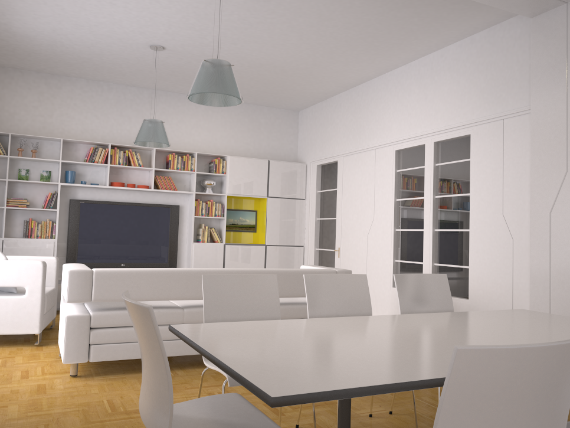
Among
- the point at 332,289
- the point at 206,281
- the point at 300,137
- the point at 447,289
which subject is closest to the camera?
the point at 206,281

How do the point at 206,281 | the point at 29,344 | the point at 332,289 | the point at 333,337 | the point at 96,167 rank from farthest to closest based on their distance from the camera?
the point at 96,167
the point at 29,344
the point at 332,289
the point at 206,281
the point at 333,337

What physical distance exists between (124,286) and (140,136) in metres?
2.63

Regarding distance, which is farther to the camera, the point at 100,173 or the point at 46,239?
the point at 100,173

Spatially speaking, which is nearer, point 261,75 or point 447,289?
point 447,289

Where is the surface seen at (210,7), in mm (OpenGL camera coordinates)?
(-772, 2136, -5385)

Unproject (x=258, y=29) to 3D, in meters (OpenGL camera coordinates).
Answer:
(-0.30, 2.10, -5.91)

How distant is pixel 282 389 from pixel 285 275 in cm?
339

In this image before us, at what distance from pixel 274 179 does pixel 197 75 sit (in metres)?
4.96

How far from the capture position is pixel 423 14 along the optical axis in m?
5.36

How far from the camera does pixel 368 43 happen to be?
20.5 ft

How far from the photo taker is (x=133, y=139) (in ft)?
27.7

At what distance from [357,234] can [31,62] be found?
5.28 meters

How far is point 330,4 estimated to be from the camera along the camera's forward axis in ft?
17.1

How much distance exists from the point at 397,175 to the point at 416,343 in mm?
5018

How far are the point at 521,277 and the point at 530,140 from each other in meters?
1.35

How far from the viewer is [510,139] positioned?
5.32 metres

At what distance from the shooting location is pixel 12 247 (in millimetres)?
7326

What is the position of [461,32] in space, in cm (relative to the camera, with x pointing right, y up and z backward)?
(198, 203, -580)

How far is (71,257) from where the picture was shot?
25.7ft

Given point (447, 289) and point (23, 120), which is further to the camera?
point (23, 120)

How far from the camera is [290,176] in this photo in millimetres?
9195

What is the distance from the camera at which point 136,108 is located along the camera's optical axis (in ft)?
27.8
